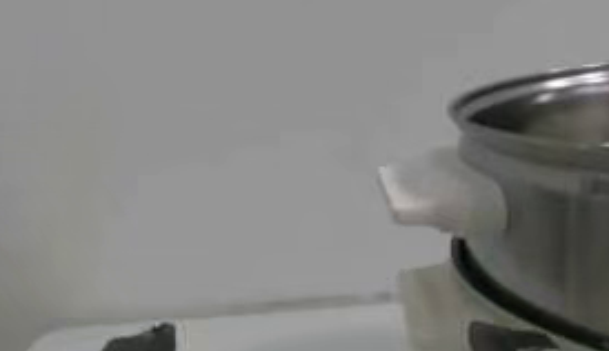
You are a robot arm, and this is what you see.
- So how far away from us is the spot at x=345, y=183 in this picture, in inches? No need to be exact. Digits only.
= 26
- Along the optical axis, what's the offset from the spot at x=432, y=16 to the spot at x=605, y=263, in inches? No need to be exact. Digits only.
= -15
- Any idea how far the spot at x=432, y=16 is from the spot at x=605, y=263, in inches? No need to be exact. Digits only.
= 16
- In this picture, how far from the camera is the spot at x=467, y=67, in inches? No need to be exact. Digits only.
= 25
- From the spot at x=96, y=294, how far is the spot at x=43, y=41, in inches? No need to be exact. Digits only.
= 10
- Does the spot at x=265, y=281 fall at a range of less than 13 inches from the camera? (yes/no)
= No
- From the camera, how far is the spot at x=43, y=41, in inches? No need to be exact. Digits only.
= 25
